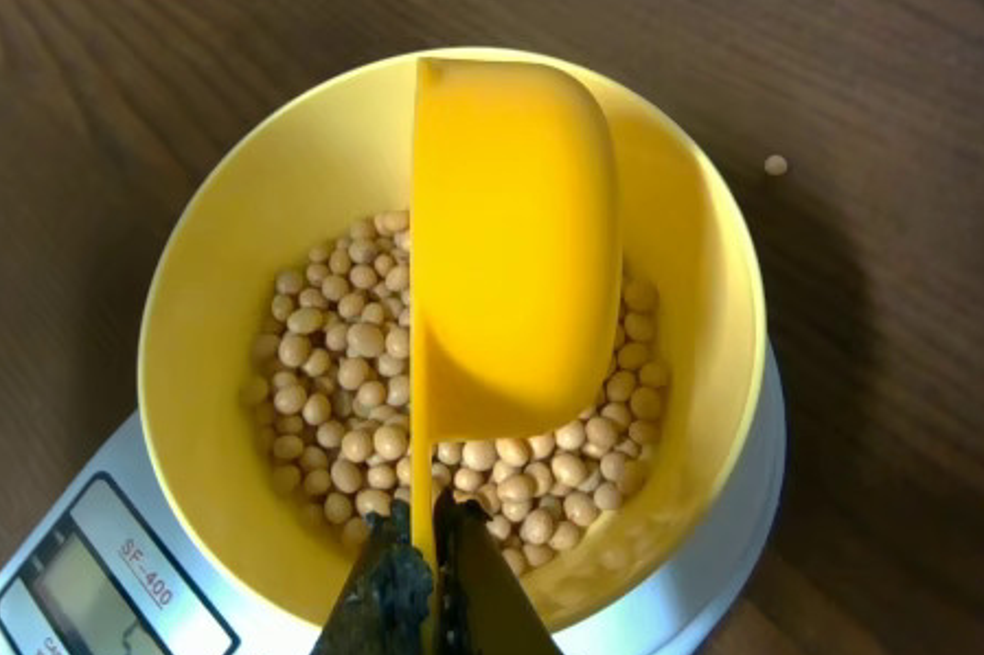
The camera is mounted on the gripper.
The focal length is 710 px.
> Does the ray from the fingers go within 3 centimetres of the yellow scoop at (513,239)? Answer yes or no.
No.
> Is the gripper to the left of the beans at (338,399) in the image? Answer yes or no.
No.
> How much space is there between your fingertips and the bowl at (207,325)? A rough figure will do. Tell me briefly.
Roughly 9 centimetres.
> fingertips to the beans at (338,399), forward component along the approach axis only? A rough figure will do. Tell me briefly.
7 centimetres in the pointing direction.
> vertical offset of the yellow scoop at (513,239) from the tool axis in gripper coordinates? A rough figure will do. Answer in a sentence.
Go 4 centimetres up.
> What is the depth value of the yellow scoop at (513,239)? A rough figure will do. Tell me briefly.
Maybe 9 centimetres.
